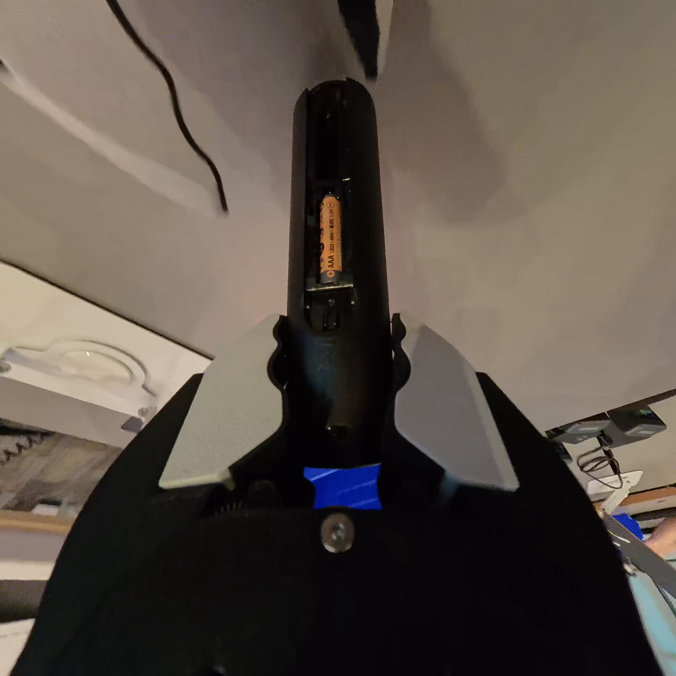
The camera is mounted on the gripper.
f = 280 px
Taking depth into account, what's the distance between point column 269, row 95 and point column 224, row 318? 18 cm
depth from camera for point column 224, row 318 27 cm
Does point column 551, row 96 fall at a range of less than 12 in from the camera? yep
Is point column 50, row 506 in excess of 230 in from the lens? nope
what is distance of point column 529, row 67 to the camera 16 cm
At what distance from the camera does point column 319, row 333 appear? 10 cm
